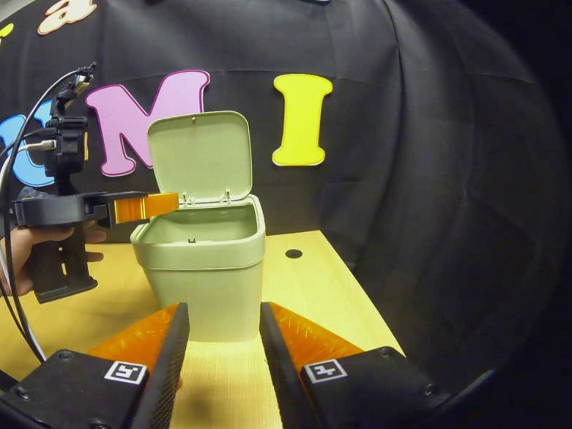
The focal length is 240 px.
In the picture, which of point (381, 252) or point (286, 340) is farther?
point (381, 252)

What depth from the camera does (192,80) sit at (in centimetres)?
46.3

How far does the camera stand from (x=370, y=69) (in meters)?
0.540

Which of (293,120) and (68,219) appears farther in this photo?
(293,120)

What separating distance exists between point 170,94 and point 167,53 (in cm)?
13.5

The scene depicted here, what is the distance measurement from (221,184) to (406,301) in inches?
28.33

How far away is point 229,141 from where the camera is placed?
0.400 m

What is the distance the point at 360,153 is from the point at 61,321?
1.011m

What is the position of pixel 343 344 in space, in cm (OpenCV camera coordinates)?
(3.3, 7.0, 9.6)

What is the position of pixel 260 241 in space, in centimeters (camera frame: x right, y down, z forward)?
(-3.2, 3.9, 30.5)

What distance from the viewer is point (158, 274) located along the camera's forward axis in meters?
0.294

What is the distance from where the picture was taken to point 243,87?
51.0 cm

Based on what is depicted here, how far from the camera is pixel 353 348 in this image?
92 millimetres

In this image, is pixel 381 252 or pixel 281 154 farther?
pixel 381 252

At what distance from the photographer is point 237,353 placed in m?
0.371

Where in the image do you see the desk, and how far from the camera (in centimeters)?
[326, 302], 52.8 centimeters

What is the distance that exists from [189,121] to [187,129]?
0.062ft

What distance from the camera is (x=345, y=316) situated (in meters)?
0.480
